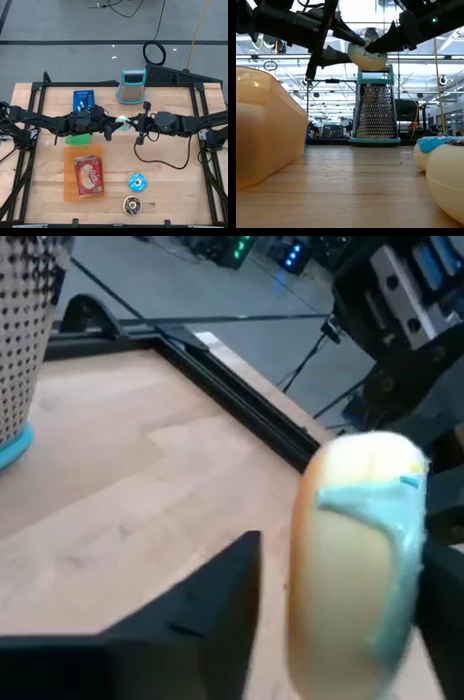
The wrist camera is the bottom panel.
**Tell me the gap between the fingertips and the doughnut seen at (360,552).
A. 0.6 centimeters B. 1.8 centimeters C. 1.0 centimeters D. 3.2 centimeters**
D

